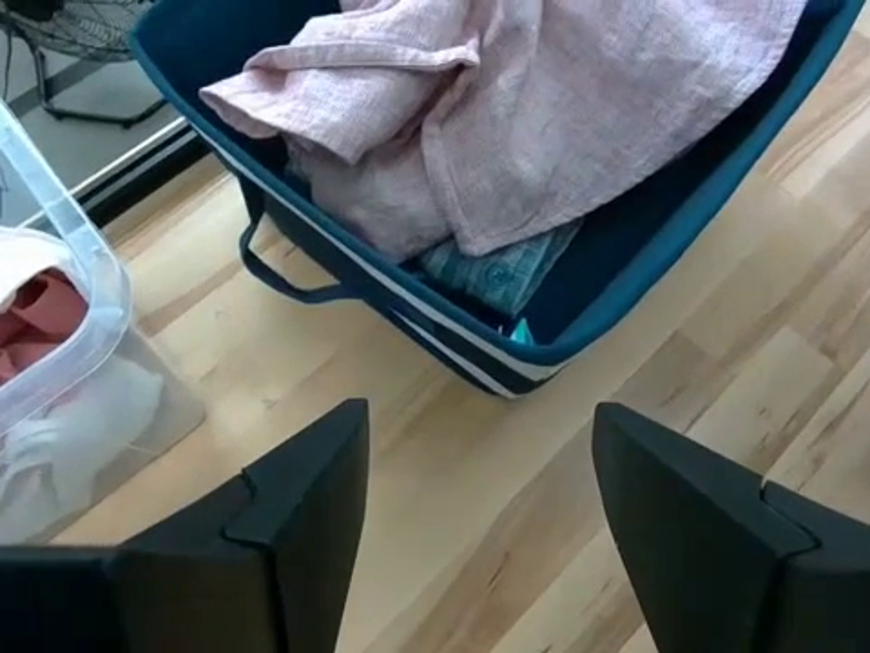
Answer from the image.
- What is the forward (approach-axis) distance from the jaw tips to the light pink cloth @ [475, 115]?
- 210 mm.
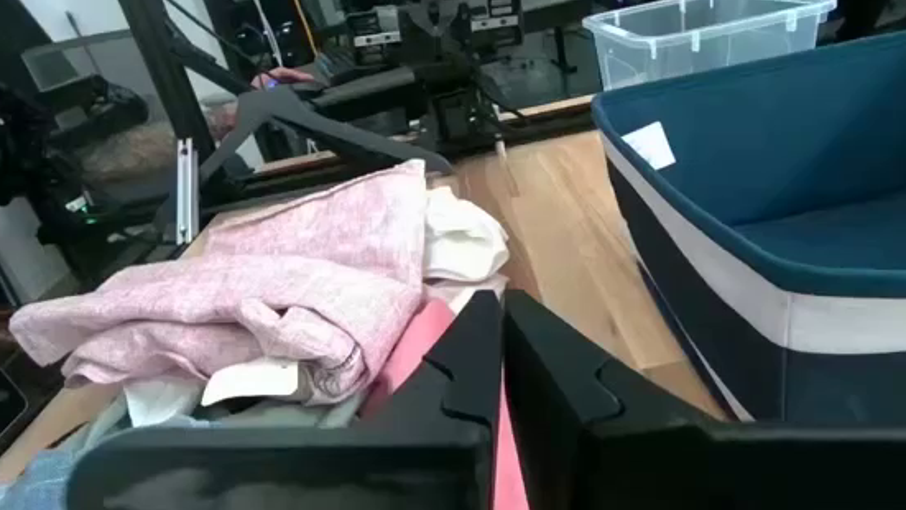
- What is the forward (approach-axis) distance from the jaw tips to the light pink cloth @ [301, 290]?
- 198 mm.
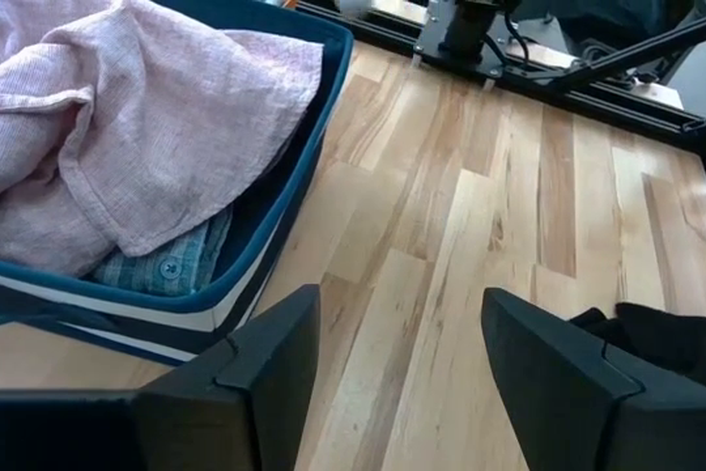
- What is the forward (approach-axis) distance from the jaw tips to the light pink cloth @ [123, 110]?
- 172 mm.
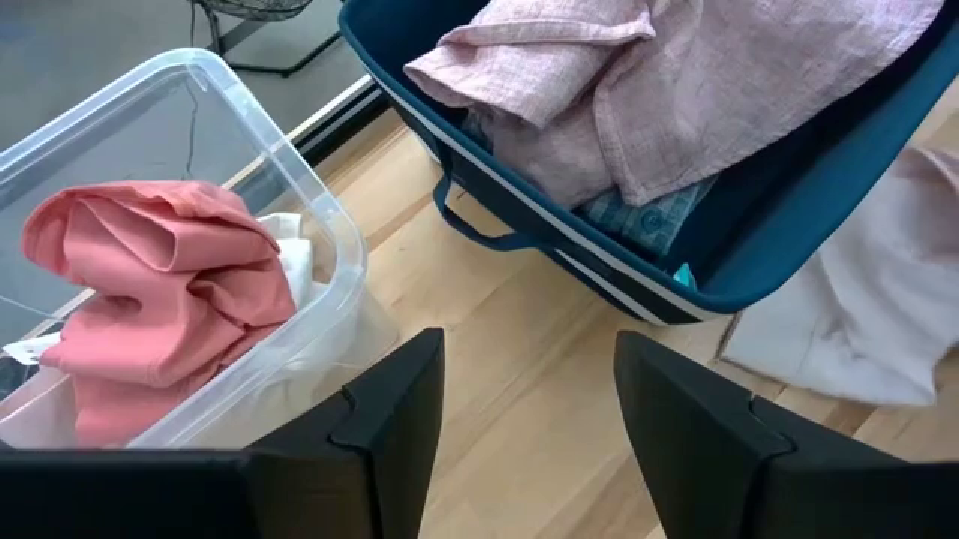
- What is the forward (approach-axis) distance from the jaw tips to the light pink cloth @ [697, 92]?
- 211 mm.
